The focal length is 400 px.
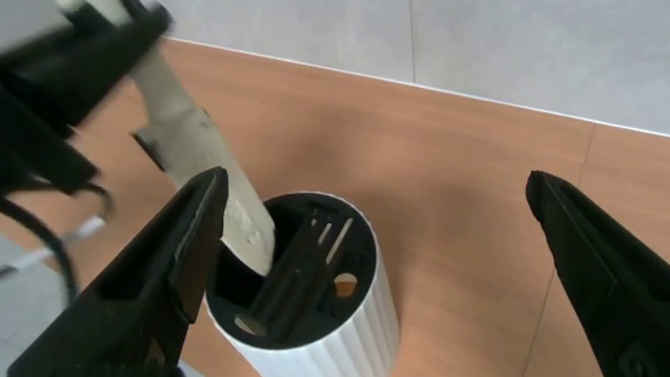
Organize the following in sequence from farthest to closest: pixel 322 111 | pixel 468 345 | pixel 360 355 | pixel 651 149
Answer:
pixel 322 111 → pixel 651 149 → pixel 468 345 → pixel 360 355

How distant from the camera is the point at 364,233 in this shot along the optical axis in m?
0.331

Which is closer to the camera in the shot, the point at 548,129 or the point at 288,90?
the point at 548,129

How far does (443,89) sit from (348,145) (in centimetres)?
22.2

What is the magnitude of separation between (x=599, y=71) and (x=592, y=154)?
0.406 ft

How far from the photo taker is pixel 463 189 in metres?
0.589

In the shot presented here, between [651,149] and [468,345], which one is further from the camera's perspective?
[651,149]

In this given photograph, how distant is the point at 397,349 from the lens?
44.1 cm

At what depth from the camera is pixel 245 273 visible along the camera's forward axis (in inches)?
13.13

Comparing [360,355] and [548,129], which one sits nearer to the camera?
[360,355]

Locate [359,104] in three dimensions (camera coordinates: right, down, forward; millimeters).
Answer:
(47, -162, 765)

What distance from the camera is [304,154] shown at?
700mm

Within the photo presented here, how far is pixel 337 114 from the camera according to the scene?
757 mm

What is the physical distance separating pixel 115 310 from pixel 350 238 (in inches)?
10.43

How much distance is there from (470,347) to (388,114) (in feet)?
1.421

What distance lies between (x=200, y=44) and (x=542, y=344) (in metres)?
1.001

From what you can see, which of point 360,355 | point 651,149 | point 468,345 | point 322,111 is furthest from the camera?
point 322,111

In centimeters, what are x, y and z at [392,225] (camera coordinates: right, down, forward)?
(8.2, 5.2, 57.0)

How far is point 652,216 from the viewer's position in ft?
1.673

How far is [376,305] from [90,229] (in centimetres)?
55.8

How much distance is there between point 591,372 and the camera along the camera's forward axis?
0.405m

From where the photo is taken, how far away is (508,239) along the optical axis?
523 mm

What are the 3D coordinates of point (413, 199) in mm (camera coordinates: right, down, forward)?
(116, 16, 593)
